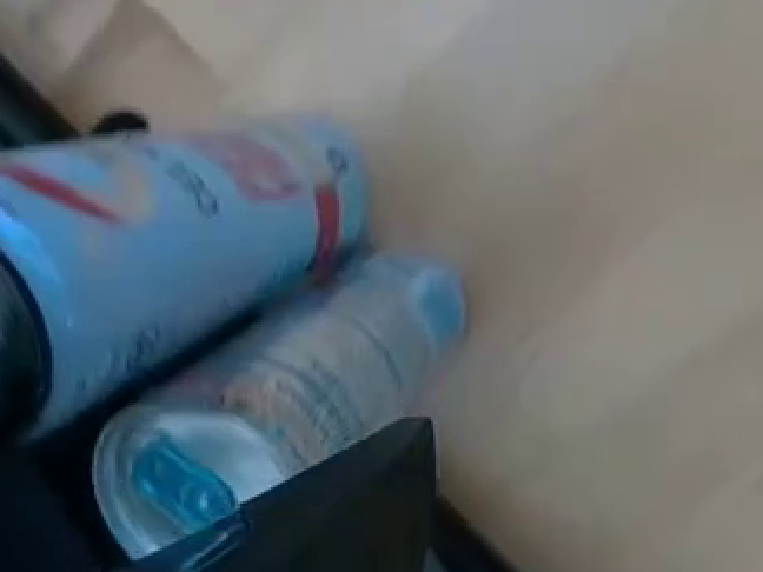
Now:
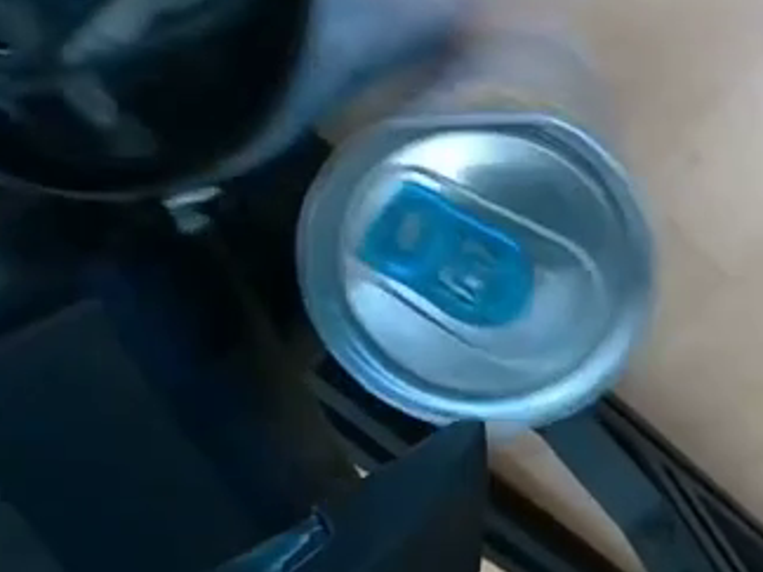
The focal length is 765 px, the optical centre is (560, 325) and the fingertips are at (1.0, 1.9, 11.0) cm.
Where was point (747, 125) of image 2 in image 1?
[583, 328]
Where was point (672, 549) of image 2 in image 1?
out of view
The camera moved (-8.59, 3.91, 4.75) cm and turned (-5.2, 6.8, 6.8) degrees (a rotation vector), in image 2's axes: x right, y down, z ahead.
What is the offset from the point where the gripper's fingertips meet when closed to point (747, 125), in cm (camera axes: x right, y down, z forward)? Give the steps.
Same point in image 1: (583, 328)
Lens distortion: small
Without the rotation = (583, 328) rotated by (5.2, -6.8, -6.8) degrees = (488, 261)
Shift in x = 488 - 747 = -259 px
Pixels from centre = 488 - 560 = -72 px
Depth = (focal length * move right - pixels from centre * move ahead) / shift = (765 * (-8.59) - (-72) * 4.75) / (-259) = (-6571.35 - (-342)) / (-259) = -6229.35 / (-259) = 24.1 cm
Right of the camera = (x - centre x) * depth / focal length = (747 - 560) * 24.1 / 765 = 5.9 cm
Down from the camera = (y - centre y) * depth / focal length = (125 - 325) * 24.1 / 765 = -6.3 cm
Offset = (right, down, depth) - fingertips = (5.9, -6.3, 24.1) - (1.0, 1.9, 11.0) = (4.9, -8.2, 13.1) cm
Between the fingers? no
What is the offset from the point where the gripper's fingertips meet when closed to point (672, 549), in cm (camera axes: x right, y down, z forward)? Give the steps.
Same point in image 1: out of view, so can't triangulate
Estimated depth ~ 24.1 cm
Right of the camera = (x - centre x) * depth / focal length = (672 - 560) * 24.1 / 765 = 3.5 cm
Down from the camera = (y - centre y) * depth / focal length = (549 - 325) * 24.1 / 765 = 7.1 cm
Offset = (right, down, depth) - fingertips = (3.5, 7.1, 24.1) - (1.0, 1.9, 11.0) = (2.5, 5.2, 13.1) cm
Between the fingers? no
